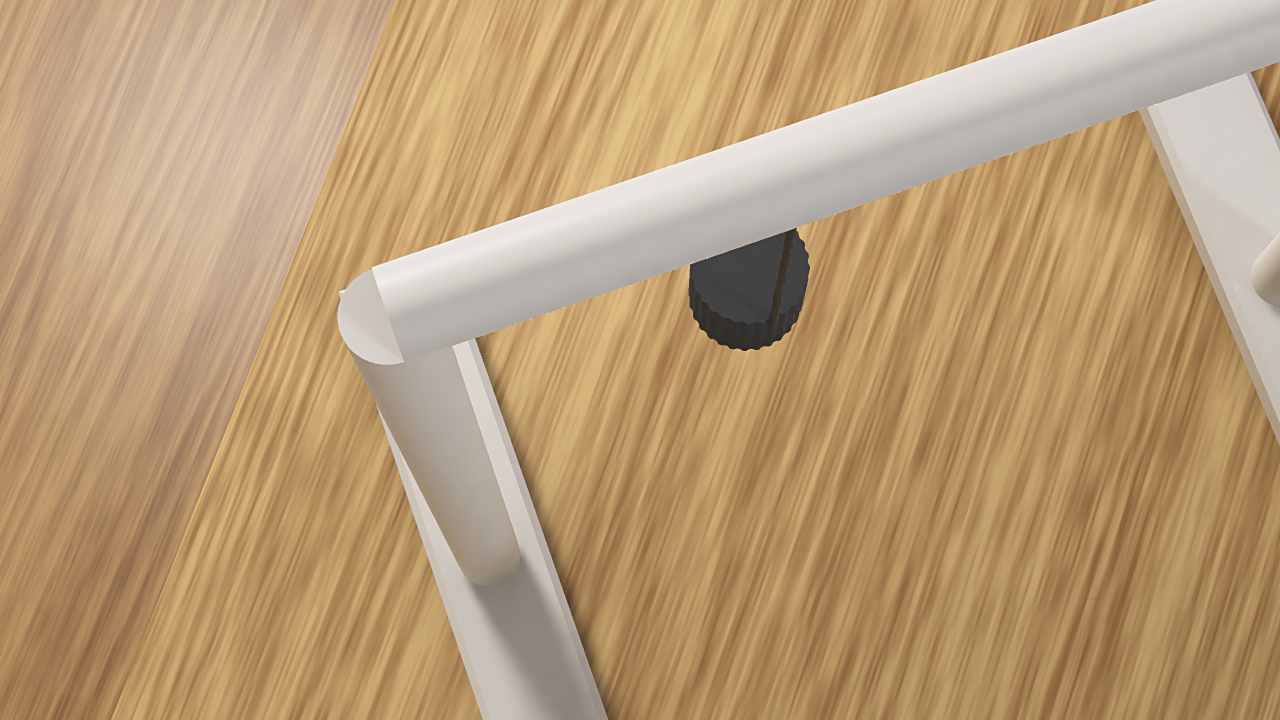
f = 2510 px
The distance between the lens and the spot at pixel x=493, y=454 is 65.0 cm.
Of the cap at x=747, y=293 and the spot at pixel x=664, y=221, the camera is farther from the cap at x=747, y=293.
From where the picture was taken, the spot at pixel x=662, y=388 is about 66.6 cm away.
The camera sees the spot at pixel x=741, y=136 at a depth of 68.2 cm.
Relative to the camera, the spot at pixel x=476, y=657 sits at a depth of 63.8 cm.
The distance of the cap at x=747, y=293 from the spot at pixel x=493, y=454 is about 16.7 cm.
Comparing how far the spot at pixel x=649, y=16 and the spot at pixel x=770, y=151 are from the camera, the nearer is the spot at pixel x=770, y=151.
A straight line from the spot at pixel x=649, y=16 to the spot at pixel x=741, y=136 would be 4.3 cm long.
